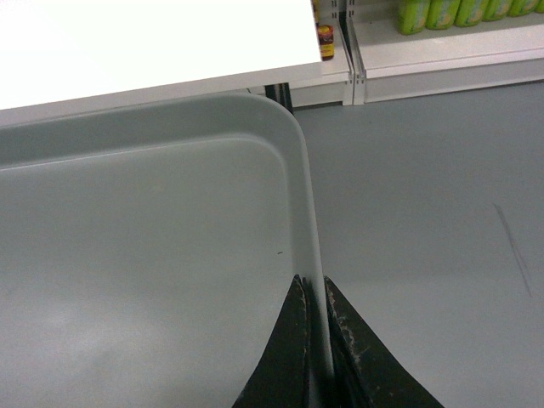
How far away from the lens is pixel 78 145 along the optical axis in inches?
5.63

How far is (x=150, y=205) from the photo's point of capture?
129 millimetres

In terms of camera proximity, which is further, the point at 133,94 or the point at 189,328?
the point at 133,94

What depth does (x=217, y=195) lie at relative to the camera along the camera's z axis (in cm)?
12.8

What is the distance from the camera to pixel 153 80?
0.372 metres

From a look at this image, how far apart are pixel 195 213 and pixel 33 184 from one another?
74mm

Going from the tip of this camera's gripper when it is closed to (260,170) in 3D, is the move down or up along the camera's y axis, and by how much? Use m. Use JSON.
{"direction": "up", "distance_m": 0.038}

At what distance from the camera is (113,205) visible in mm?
131

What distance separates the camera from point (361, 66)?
1245mm

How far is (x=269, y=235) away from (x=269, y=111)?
0.159ft

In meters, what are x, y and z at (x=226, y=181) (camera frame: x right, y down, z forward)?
(-0.020, -0.011, 0.131)

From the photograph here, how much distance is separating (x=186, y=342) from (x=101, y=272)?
4.1cm

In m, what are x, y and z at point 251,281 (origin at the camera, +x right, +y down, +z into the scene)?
(-0.008, 0.023, 0.107)

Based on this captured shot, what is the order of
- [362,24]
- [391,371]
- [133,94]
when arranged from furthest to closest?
[362,24]
[133,94]
[391,371]

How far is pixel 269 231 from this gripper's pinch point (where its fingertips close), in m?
0.026

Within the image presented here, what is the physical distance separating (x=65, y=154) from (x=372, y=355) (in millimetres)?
144

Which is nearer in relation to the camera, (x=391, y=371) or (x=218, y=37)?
(x=391, y=371)

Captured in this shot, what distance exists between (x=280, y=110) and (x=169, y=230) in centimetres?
6.0

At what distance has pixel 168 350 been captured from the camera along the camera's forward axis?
0.332ft

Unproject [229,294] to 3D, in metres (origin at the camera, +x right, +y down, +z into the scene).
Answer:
(-0.015, 0.026, 0.106)

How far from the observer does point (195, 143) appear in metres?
0.143

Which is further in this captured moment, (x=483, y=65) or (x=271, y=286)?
(x=483, y=65)

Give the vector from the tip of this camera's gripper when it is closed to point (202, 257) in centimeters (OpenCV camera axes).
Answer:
(-3.5, -0.7, 1.5)

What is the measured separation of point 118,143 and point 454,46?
1.408m

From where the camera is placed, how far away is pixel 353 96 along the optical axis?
4.356 ft

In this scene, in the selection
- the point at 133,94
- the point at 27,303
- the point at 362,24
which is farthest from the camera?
the point at 362,24

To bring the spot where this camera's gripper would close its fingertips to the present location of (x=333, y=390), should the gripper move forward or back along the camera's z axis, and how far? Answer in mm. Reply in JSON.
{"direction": "back", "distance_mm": 24}
